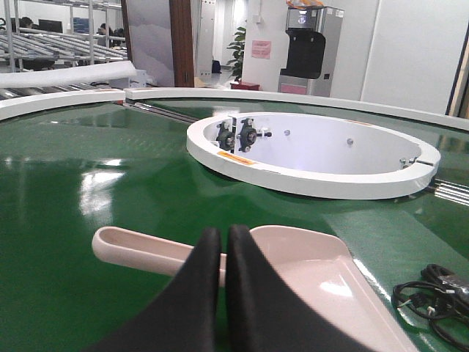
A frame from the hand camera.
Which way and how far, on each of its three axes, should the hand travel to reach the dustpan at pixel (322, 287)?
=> right by 111 mm, down by 200 mm and forward by 211 mm
